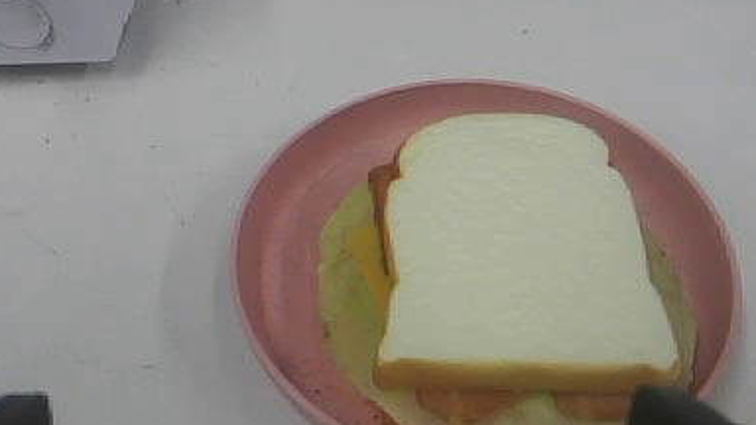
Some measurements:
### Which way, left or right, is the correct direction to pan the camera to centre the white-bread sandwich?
Right.

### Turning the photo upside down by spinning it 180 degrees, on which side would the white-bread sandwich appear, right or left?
Left.

